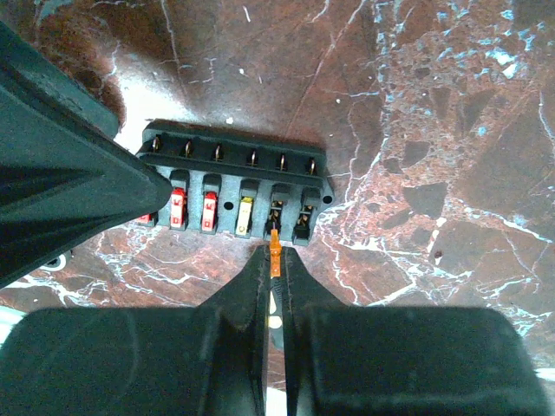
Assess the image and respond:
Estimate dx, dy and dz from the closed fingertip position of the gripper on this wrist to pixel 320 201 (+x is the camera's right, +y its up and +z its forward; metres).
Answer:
(0.025, 0.022, 0.012)

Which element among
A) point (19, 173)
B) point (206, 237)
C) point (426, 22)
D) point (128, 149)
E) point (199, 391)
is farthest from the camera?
point (206, 237)

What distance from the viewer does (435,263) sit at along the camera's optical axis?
227 millimetres

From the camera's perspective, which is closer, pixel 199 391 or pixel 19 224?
pixel 199 391

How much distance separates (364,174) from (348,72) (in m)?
0.056

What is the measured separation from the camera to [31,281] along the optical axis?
0.229 meters

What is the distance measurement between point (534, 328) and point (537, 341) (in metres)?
0.020

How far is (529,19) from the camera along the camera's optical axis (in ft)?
0.485

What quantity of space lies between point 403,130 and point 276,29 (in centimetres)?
8.0

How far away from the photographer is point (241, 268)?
22.6 centimetres

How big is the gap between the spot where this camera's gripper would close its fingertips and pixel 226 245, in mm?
72

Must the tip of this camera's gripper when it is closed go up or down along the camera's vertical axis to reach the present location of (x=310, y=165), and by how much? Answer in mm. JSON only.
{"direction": "up", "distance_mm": 41}

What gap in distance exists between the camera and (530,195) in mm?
198

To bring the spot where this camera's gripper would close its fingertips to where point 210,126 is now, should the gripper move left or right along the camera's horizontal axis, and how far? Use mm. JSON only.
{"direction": "left", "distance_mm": 29}

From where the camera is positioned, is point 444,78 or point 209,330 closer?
point 209,330

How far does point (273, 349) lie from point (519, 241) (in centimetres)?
18.6

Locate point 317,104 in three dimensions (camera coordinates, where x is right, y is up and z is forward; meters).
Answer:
(0.019, 0.052, 0.167)

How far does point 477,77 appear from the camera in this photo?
161 mm

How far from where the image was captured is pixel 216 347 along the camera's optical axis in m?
0.036

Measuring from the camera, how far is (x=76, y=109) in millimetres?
147

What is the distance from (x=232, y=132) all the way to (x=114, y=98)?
58 millimetres

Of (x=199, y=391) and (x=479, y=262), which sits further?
(x=479, y=262)

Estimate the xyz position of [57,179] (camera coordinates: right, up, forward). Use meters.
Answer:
(-0.066, 0.009, 0.100)

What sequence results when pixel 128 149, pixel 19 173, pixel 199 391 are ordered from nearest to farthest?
pixel 199 391 → pixel 19 173 → pixel 128 149

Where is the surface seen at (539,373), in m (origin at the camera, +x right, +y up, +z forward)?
(0.233, -0.145, 0.302)

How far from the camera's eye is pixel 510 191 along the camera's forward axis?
0.644 feet

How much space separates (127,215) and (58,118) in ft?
0.161
